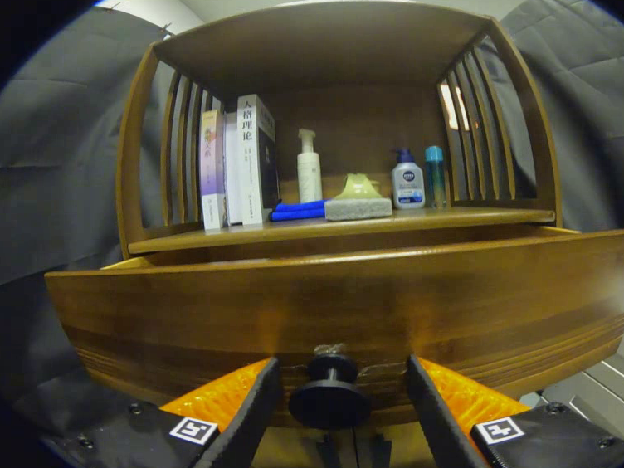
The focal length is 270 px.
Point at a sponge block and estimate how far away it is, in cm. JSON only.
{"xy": [340, 207], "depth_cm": 27.6}
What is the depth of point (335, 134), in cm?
56.1
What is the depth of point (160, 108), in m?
0.689
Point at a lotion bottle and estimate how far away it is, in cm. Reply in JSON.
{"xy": [307, 158], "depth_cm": 47.5}
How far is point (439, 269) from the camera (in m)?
0.135
